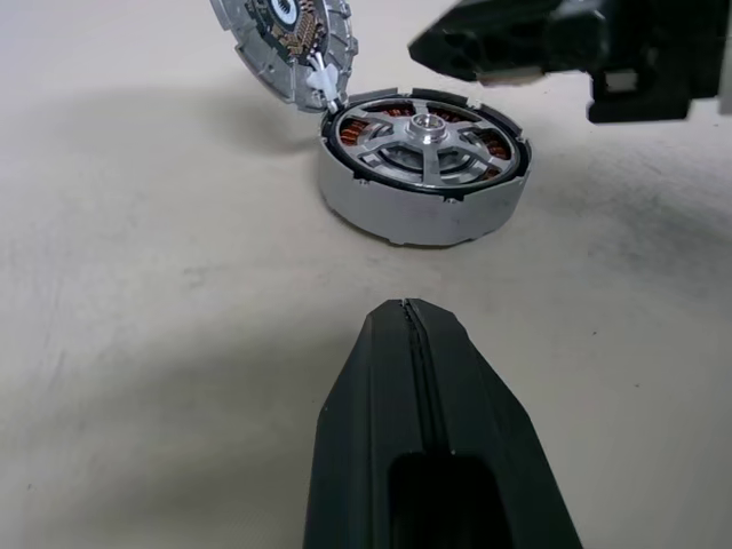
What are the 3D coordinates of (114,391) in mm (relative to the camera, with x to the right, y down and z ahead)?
(-70, 32, 128)

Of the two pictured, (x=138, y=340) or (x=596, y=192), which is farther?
(x=596, y=192)

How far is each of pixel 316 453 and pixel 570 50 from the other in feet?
0.449

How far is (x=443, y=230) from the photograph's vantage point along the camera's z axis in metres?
0.172

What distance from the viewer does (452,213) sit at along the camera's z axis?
0.166m

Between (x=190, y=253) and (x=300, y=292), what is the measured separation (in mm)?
46

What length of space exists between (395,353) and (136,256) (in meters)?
0.129

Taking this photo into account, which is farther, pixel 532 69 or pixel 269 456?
pixel 532 69

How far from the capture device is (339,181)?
6.93 inches

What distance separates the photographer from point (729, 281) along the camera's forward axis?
0.591 feet

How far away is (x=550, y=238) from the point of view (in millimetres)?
192

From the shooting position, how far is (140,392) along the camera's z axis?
0.128 metres

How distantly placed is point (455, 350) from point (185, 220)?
0.468 feet

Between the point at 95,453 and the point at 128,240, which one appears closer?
the point at 95,453

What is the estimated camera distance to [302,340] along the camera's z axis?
14.5 cm

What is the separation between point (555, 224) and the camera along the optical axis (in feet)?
0.652

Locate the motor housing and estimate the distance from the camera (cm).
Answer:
[421,200], 16.3 cm

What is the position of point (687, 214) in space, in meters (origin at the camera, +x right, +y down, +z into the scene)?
(0.153, -0.030, 0.211)
